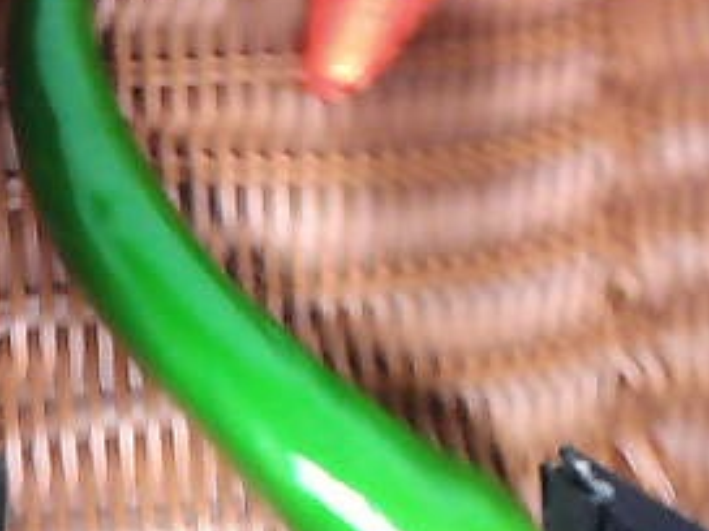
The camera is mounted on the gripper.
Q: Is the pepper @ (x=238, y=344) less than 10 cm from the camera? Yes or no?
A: No.
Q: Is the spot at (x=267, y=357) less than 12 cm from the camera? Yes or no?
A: No.
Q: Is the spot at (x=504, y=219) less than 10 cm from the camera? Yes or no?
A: No.
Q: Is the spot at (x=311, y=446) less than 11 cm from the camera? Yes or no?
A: No.
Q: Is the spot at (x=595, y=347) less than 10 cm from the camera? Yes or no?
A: No.
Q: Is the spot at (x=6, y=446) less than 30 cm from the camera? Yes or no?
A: Yes.
